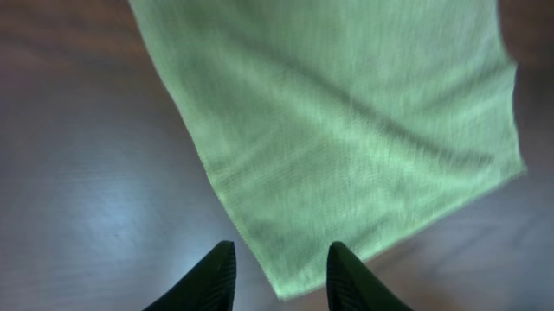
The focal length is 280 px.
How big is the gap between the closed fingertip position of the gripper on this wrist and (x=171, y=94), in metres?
0.137

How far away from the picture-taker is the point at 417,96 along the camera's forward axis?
0.821 ft

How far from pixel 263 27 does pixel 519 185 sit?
35.2cm

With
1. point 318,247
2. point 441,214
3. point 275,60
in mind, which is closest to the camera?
point 275,60

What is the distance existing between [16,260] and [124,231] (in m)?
0.065

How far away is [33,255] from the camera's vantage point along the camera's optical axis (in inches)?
7.24

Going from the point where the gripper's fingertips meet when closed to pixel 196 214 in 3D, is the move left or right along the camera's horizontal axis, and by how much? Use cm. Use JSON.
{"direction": "left", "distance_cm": 6.2}

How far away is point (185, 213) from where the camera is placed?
0.688ft

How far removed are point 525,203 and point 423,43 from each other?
26.1 centimetres

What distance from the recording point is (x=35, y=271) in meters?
0.187

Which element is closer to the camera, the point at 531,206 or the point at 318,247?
the point at 318,247

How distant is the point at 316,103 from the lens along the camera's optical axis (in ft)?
0.725

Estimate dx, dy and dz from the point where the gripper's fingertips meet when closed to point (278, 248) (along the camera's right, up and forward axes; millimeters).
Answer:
(0, -47, 149)

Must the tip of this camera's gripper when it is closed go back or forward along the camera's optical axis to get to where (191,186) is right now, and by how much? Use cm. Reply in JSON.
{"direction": "forward", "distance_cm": 11.1}

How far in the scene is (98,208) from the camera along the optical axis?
18.9 centimetres

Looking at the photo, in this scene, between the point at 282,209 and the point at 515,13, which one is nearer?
the point at 282,209

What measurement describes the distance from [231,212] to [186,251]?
0.046 m

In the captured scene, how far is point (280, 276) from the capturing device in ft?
0.830

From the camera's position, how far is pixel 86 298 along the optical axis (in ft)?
0.663

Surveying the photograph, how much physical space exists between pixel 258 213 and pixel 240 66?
115 mm

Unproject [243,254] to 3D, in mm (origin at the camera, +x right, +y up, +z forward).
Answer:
(-30, -82, 235)

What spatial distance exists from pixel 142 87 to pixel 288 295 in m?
0.215

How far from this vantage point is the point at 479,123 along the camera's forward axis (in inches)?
11.20

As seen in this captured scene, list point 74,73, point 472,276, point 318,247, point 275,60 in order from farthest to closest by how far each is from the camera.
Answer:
point 472,276
point 318,247
point 275,60
point 74,73

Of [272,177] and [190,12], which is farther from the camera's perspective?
[272,177]

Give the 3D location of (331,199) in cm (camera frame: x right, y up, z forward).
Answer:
(4.6, -3.8, 24.9)

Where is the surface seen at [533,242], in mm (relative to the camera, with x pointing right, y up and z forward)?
(341, -116, 373)
